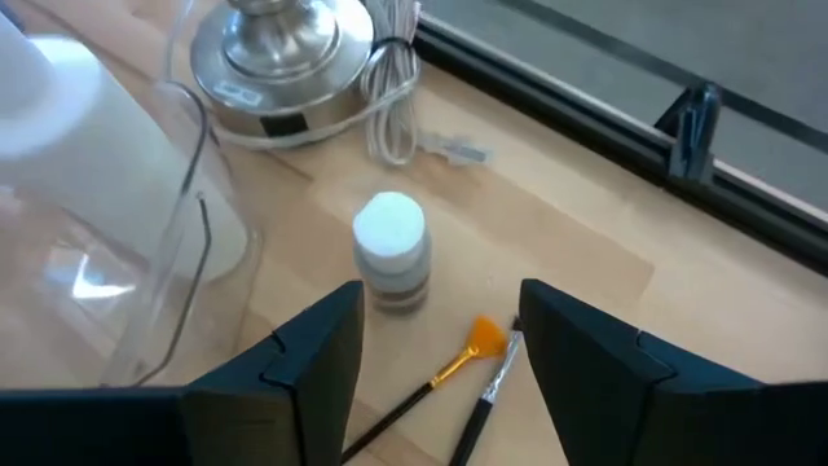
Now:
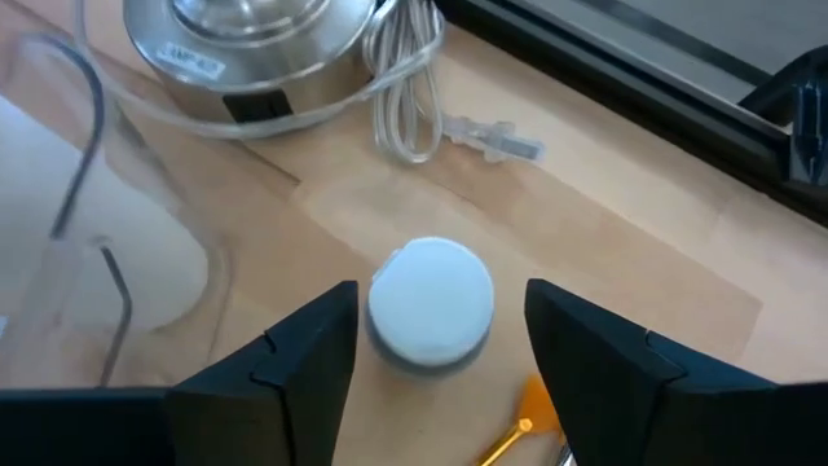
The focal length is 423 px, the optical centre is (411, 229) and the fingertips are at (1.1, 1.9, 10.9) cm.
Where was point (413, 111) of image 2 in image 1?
[397, 128]
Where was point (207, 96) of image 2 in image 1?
[248, 118]
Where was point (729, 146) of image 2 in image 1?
[631, 153]
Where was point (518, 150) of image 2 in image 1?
[471, 155]
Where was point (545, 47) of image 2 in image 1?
[496, 81]
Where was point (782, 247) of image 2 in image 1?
[671, 227]
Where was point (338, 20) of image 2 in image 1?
[343, 63]
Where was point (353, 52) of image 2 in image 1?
[354, 86]
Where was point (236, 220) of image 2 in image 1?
[266, 206]
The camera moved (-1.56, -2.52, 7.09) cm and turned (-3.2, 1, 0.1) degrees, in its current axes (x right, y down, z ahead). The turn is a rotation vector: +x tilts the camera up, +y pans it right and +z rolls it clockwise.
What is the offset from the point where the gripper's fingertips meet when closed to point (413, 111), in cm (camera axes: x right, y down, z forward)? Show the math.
Same point in image 1: (397, 128)
Lens distortion: small
Corrected for the turn = (397, 128) rotated by (3.2, -1, -0.1) degrees = (389, 103)
Shift in x = 389 - 413 = -24 px
Pixels from centre = 389 - 411 = -22 px
Depth = (focal length * move right - pixels from centre * move ahead) / shift = (423 * (-1.56) - (-22) * 7.09) / (-24) = (-659.88 - (-155.98)) / (-24) = -503.9 / (-24) = 21.0 cm
Right of the camera = (x - centre x) * depth / focal length = (413 - 411) * 21.0 / 423 = 0.1 cm
Down from the camera = (y - centre y) * depth / focal length = (111 - 229) * 21.0 / 423 = -5.9 cm
From the fingertips = (right, down, depth) - fingertips = (0.1, -5.9, 21.0) - (1.1, 1.9, 10.9) = (-1.0, -7.8, 10.1) cm
Would the fingertips close on that exact spot? no
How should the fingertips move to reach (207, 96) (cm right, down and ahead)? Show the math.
Same point in image 1: (248, 118)
Lens distortion: small
Corrected for the turn = (248, 118) rotated by (3.2, -1, -0.1) degrees = (236, 92)
Shift in x = 236 - 207 = 29 px
Pixels from centre = 236 - 411 = -175 px
Depth = (focal length * move right - pixels from centre * move ahead) / shift = (423 * (-1.56) - (-175) * 7.09) / 29 = (-659.88 - (-1240.75)) / 29 = 580.87 / 29 = 20.0 cm
Right of the camera = (x - centre x) * depth / focal length = (207 - 411) * 20.0 / 423 = -9.6 cm
Down from the camera = (y - centre y) * depth / focal length = (96 - 229) * 20.0 / 423 = -6.3 cm
From the fingertips = (right, down, depth) - fingertips = (-9.6, -6.3, 20.0) - (1.1, 1.9, 10.9) = (-10.7, -8.2, 9.1) cm
Would the fingertips close on that exact spot? no
